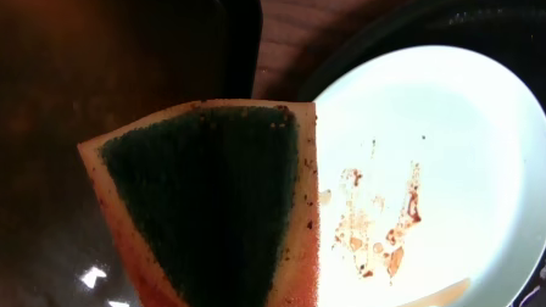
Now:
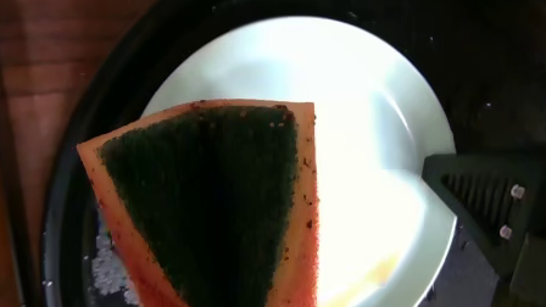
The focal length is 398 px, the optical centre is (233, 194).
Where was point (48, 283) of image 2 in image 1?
hidden
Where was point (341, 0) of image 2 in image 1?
[528, 45]
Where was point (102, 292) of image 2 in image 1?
hidden
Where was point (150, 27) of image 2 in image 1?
[376, 33]
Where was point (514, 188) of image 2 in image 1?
out of view
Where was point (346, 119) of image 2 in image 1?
[500, 154]
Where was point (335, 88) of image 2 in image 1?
[501, 124]
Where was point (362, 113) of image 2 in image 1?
[515, 152]
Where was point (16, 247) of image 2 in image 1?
hidden
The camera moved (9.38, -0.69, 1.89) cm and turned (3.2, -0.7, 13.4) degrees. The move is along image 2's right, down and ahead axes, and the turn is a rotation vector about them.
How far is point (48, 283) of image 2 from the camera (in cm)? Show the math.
In image 1: hidden, so can't triangulate
Depth ≈ 18.8 cm
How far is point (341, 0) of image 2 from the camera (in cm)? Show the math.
In image 1: (528, 45)
Lens distortion: too large to triangulate
Depth ≈ 21.4 cm
